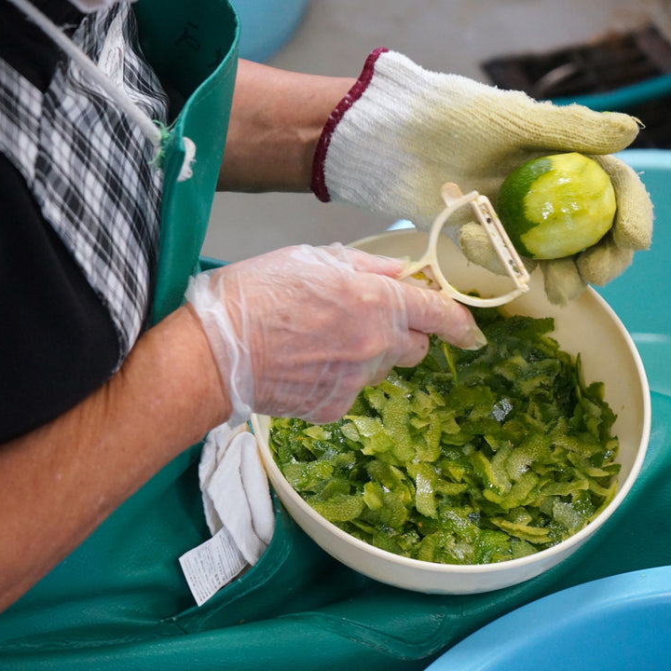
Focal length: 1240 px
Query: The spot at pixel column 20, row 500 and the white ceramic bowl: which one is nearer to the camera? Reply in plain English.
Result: The spot at pixel column 20, row 500, I think.
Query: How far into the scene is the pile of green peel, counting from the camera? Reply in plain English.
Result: 83.3 centimetres.
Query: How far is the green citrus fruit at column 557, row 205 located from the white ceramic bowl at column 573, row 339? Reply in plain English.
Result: Roughly 16.8 centimetres.
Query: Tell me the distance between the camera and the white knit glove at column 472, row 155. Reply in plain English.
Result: I'd say 81.0 centimetres.
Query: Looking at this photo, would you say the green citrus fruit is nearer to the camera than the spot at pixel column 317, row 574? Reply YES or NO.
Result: YES
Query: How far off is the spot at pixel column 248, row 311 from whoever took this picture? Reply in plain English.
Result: The depth is 68.3 centimetres.
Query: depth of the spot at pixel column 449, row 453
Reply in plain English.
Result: Roughly 83.2 centimetres.
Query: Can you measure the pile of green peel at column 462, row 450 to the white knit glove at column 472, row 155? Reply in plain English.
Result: They're about 19.6 centimetres apart.
